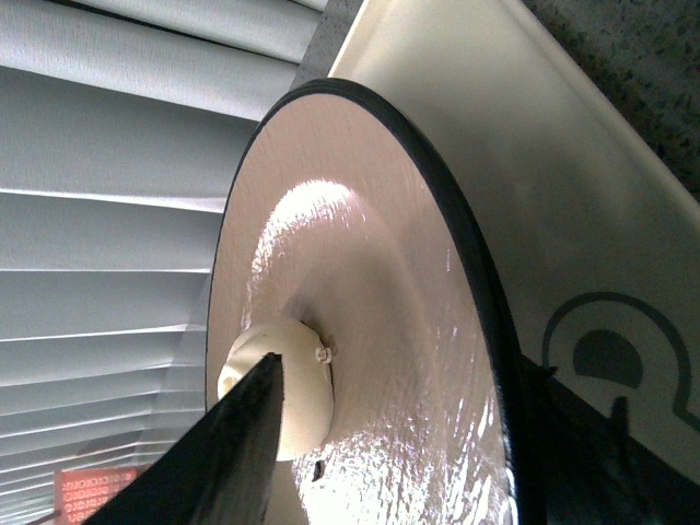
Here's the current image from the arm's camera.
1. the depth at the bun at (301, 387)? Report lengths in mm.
The estimated depth of the bun at (301, 387) from the camera is 154 mm.
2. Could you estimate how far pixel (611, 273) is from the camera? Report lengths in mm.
The scene depth at pixel (611, 273) is 99 mm.
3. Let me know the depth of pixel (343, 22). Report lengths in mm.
The distance between the lens and pixel (343, 22) is 227 mm.
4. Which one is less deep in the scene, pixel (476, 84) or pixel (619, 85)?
Between pixel (476, 84) and pixel (619, 85), the lens is nearest to pixel (619, 85).
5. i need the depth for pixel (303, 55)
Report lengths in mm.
Along the camera's viewing axis, pixel (303, 55) is 274 mm out.
